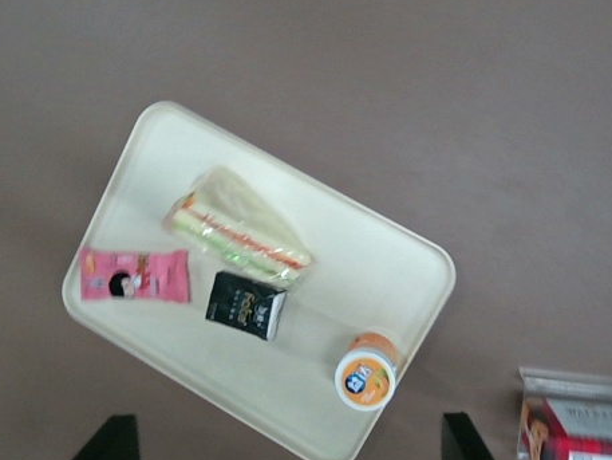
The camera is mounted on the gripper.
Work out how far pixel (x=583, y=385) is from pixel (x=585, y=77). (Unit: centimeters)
30.0 centimeters
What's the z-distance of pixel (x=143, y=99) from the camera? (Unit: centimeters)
58.3 centimeters
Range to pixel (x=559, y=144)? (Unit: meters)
0.493 meters
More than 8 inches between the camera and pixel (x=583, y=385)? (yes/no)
Yes
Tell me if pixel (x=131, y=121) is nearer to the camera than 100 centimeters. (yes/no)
Yes
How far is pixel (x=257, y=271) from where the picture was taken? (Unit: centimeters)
53.9 centimeters
